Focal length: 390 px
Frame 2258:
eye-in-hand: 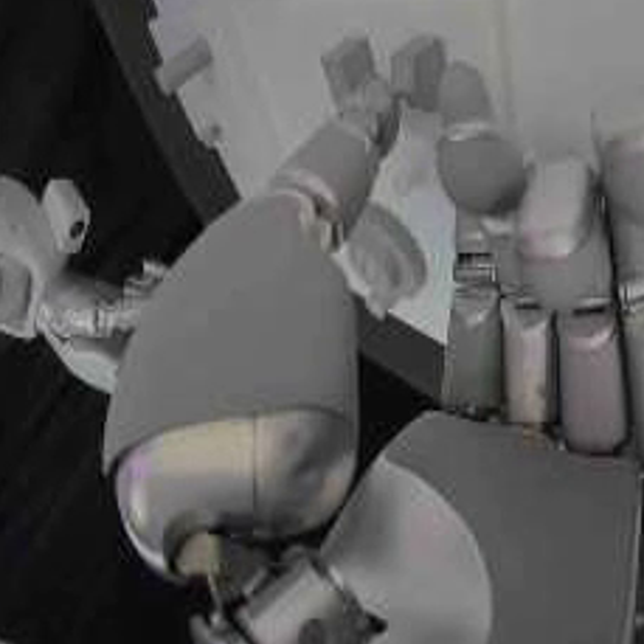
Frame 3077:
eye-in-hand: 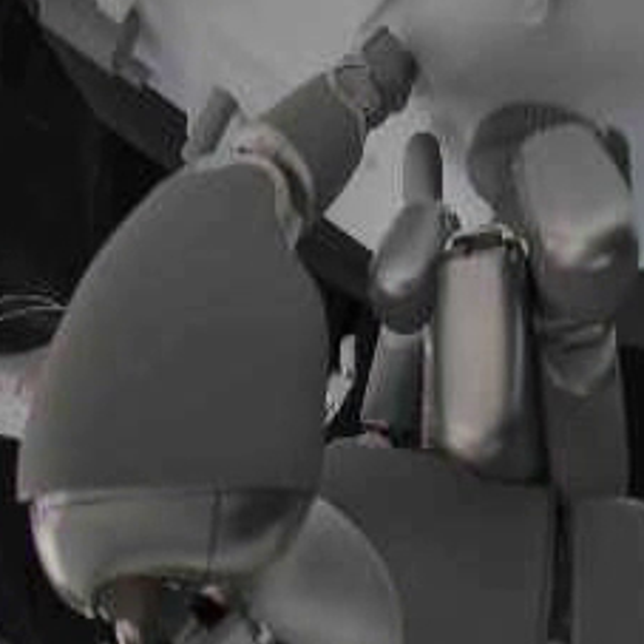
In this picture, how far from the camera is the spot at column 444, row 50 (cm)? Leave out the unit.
10.7
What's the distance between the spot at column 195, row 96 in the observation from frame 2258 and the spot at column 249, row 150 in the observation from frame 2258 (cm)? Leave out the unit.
6.5
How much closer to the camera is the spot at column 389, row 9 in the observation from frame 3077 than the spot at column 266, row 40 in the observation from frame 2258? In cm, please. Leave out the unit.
8.9
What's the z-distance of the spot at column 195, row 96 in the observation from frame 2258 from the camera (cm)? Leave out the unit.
30.1
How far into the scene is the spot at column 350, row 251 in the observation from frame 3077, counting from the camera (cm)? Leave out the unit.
45.4
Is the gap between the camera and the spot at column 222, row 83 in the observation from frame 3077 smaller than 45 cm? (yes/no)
Yes.
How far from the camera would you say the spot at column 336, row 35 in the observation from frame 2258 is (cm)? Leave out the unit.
14.2
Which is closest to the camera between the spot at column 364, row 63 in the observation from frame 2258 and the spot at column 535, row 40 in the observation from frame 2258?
spot at column 535, row 40 in the observation from frame 2258
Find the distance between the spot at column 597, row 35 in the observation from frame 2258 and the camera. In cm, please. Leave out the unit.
7.3
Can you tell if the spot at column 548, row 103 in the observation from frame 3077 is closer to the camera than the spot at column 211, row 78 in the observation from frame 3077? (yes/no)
Yes.
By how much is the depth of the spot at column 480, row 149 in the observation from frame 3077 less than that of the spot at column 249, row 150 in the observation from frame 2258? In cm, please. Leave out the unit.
16.9
